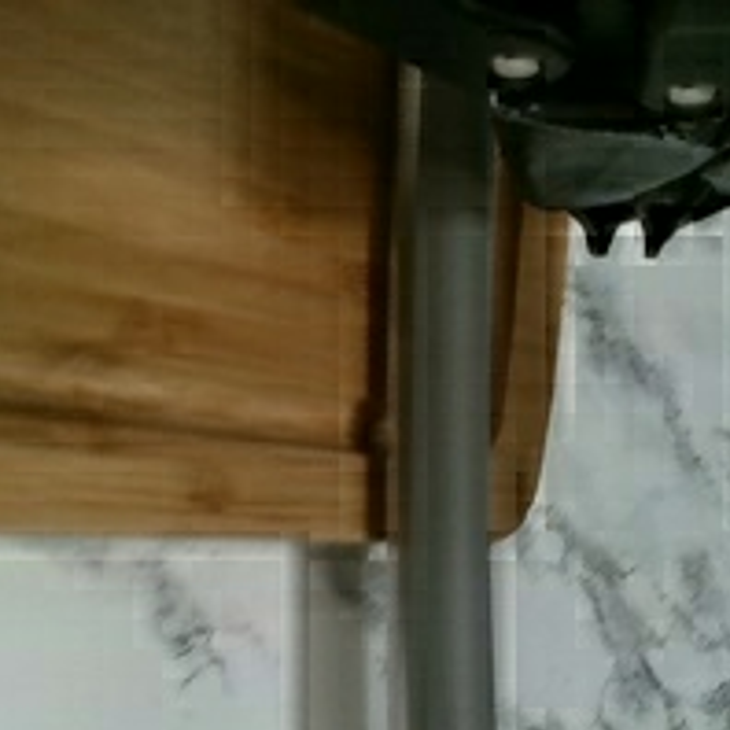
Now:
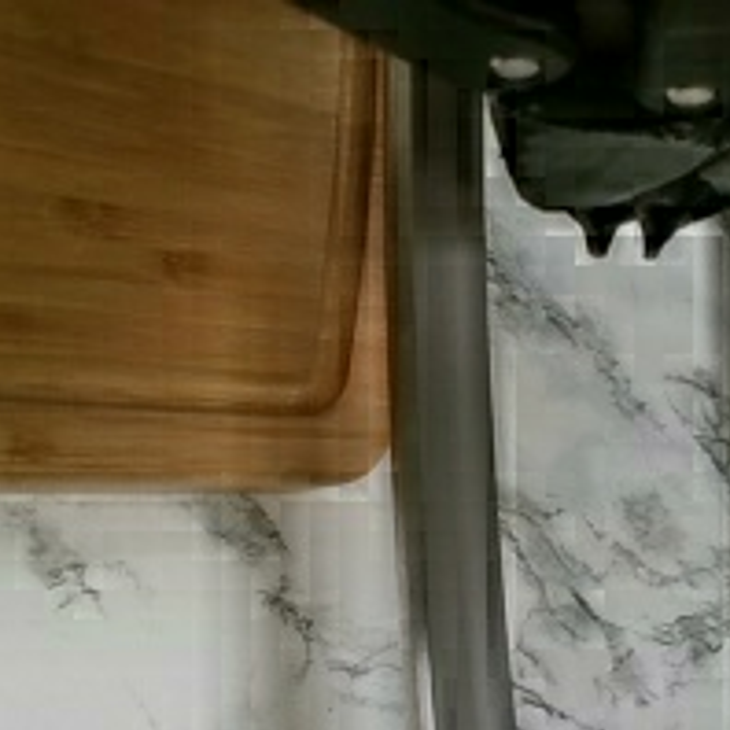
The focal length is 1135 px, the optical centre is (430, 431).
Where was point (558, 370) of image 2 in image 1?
[634, 418]
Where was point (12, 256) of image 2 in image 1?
[196, 250]
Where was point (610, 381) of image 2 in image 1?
[673, 432]
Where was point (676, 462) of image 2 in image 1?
[721, 520]
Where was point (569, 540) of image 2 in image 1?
[639, 601]
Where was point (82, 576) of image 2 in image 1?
[210, 643]
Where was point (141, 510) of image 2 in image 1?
[270, 564]
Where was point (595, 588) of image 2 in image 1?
[658, 653]
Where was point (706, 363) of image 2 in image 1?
out of view
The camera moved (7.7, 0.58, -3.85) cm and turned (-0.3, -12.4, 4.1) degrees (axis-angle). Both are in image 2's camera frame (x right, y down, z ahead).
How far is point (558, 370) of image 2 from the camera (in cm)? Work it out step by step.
Same point in image 1: (634, 418)
Lens distortion: small
Corrected for the turn = (634, 418) rotated by (0.3, 12.4, -4.1) degrees = (900, 386)
Shift in x = 900 - 558 = 342 px
Pixels from centre = 900 - 430 = 470 px
Depth = (focal length * move right - pixels from centre * move ahead) / shift = (1135 * 7.7 - 470 * (-3.85)) / 342 = (8739.5 - (-1809.5)) / 342 = 10549 / 342 = 30.8 cm
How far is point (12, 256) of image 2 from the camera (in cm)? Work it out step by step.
Same point in image 1: (196, 250)
Lens distortion: small
Corrected for the turn = (196, 250) rotated by (0.3, 12.4, -4.1) degrees = (432, 256)
Shift in x = 432 - 12 = 420 px
Pixels from centre = 432 - 430 = 2 px
Depth = (focal length * move right - pixels from centre * move ahead) / shift = (1135 * 7.7 - 2 * (-3.85)) / 420 = (8739.5 - (-7.7)) / 420 = 8747.2 / 420 = 20.8 cm
